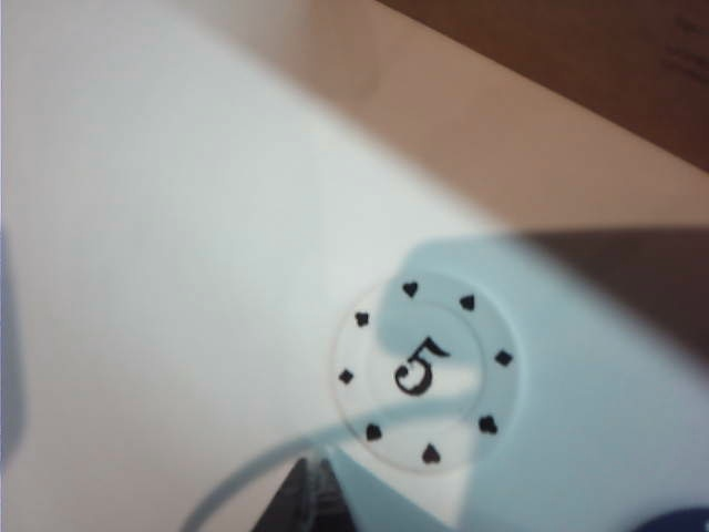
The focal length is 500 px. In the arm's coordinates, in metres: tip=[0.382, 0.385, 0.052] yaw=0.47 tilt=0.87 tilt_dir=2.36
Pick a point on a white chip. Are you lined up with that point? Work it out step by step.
White chip: pixel (427, 372)
Spot straight below the gripper: (333, 456)
Offset right in the picture ≈ 0.020 m
Offset up in the picture ≈ 0.017 m
Picture right, in the arm's axes = (cos(yaw), sin(yaw)) = (cos(0.47), sin(0.47)) = (0.892, 0.453)
Picture up, in the arm's axes = (-sin(yaw), cos(yaw)) = (-0.453, 0.892)
Move = offset right × picture right + offset up × picture up = 0.020 × (0.892, 0.453) + 0.017 × (-0.453, 0.892) = (0.010, 0.024) m
New position = tip + move = (0.382, 0.385) + (0.010, 0.024) = (0.392, 0.409) m
Distance to move = √(0.010² + 0.024²) = 0.026 m
Lined up (within 0.02 m)? 0.026 ≥ 0.02, so no
